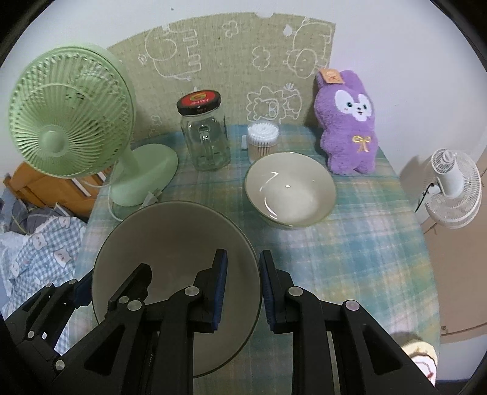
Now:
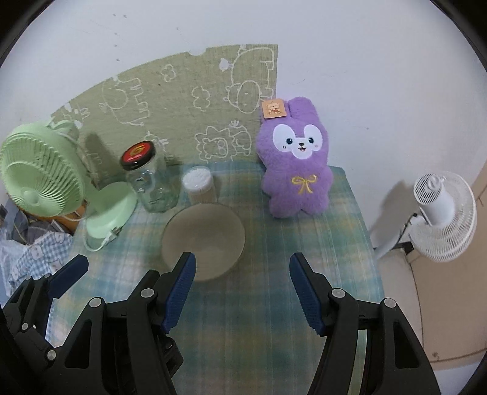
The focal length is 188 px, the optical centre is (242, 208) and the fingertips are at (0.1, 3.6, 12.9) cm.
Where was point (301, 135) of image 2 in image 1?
[357, 101]
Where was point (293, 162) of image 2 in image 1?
[354, 123]
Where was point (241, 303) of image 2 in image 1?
[326, 254]
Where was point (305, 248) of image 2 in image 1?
[365, 202]
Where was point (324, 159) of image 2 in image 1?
[373, 125]
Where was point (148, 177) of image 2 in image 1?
[212, 125]
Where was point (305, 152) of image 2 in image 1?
[362, 116]
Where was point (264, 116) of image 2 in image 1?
[326, 81]
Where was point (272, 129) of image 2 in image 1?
[334, 93]
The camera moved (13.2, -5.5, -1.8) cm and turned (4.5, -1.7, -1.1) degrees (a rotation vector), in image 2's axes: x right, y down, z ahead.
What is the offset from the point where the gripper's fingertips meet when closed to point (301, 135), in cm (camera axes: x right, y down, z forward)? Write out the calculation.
Same point in image 1: (357, 101)
Lens distortion: too large to triangulate
Estimated depth ≈ 29.0 cm
Right of the camera ≈ 10.0 cm
Down from the camera ≈ -12.4 cm
Offset = (right, down, depth) − fingertips = (10.0, -12.4, 29.0) − (0.1, 3.6, 12.9) = (9.9, -16.0, 16.1) cm
Between the fingers? no
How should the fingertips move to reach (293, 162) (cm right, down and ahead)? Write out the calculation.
Same point in image 1: (354, 123)
Lens distortion: too large to triangulate
Estimated depth ≈ 29.6 cm
Right of the camera ≈ 8.5 cm
Down from the camera ≈ -7.7 cm
Offset = (right, down, depth) − fingertips = (8.5, -7.7, 29.6) − (0.1, 3.6, 12.9) = (8.4, -11.3, 16.7) cm
Between the fingers? no
